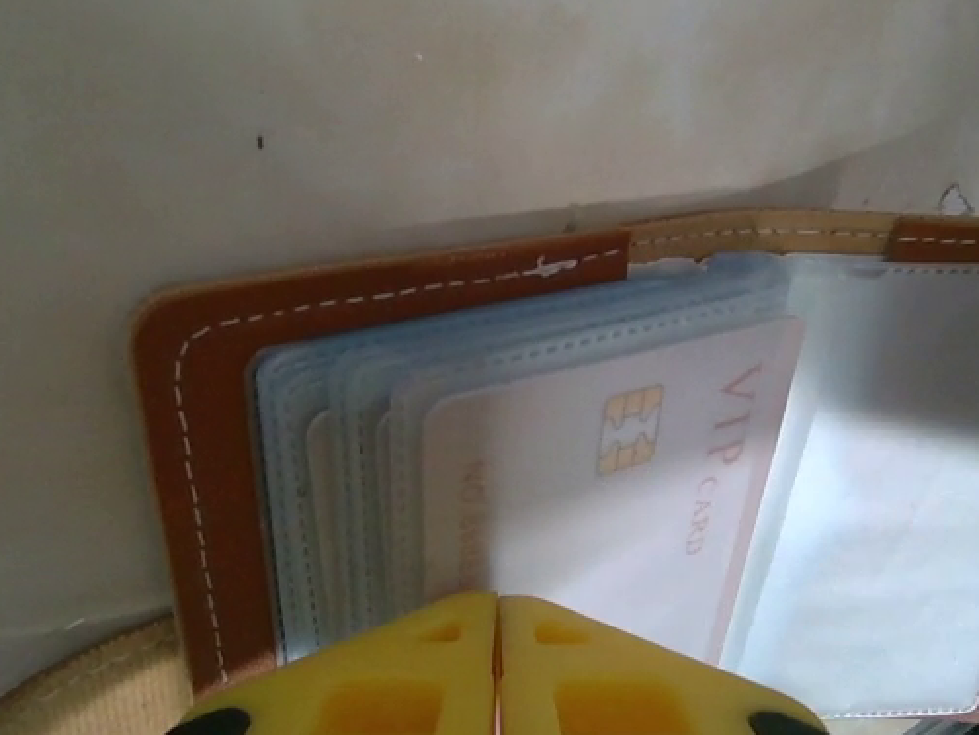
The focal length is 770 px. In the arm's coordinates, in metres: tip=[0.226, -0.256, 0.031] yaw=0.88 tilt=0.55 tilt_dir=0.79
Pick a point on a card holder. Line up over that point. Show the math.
Card holder: pixel (213, 538)
Spot straight below the gripper: (437, 550)
Offset right in the picture ≈ -0.028 m
Offset up in the picture ≈ 0.018 m
Picture right, in the arm's axes = (cos(yaw), sin(yaw)) = (cos(0.88), sin(0.88)) = (0.637, 0.771)
Picture up, in the arm's axes = (-sin(yaw), cos(yaw)) = (-0.771, 0.637)
Move = offset right × picture right + offset up × picture up = -0.028 × (0.637, 0.771) + 0.018 × (-0.771, 0.637) = (-0.032, -0.010) m
New position = tip + move = (0.226, -0.256) + (-0.032, -0.010) = (0.194, -0.266) m
Length of the move = √((-0.032)² + (-0.010)²) = 0.034 m
Lined up already (within 0.02 m)? 0.034 ≥ 0.02, so no
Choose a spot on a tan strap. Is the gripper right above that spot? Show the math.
Tan strap: pixel (73, 726)
Spot straight below the gripper: (437, 550)
Offset right in the picture ≈ -0.047 m
Offset up in the picture ≈ -0.003 m
Picture right, in the arm's axes = (cos(yaw), sin(yaw)) = (cos(0.88), sin(0.88)) = (0.637, 0.771)
Picture up, in the arm's axes = (-sin(yaw), cos(yaw)) = (-0.771, 0.637)
Move = offset right × picture right + offset up × picture up = -0.047 × (0.637, 0.771) + (-0.003) × (-0.771, 0.637) = (-0.028, -0.038) m
New position = tip + move = (0.226, -0.256) + (-0.028, -0.038) = (0.198, -0.294) m
Length of the move = √((-0.028)² + (-0.038)²) = 0.047 m
Lined up (within 0.02 m)? 0.047 ≥ 0.02, so no
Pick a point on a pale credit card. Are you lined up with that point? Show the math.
Pale credit card: pixel (595, 489)
Spot straight below the gripper: (437, 550)
Offset right in the picture ≈ 0.015 m
Offset up in the picture ≈ 0.015 m
Picture right, in the arm's axes = (cos(yaw), sin(yaw)) = (cos(0.88), sin(0.88)) = (0.637, 0.771)
Picture up, in the arm's axes = (-sin(yaw), cos(yaw)) = (-0.771, 0.637)
Move = offset right × picture right + offset up × picture up = 0.015 × (0.637, 0.771) + 0.015 × (-0.771, 0.637) = (-0.002, 0.021) m
New position = tip + move = (0.226, -0.256) + (-0.002, 0.021) = (0.224, -0.235) m
Length of the move = √((-0.002)² + 0.021²) = 0.021 m
Lined up (within 0.02 m)? 0.021 ≥ 0.02, so no
